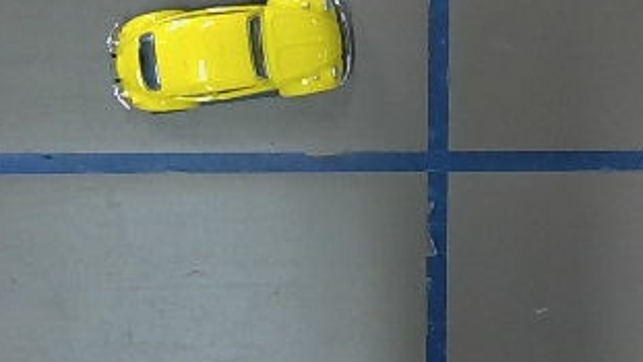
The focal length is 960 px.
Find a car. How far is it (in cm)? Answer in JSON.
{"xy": [288, 48], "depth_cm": 43.3}
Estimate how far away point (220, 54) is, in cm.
43.3
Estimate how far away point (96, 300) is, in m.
0.475
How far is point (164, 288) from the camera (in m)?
0.474
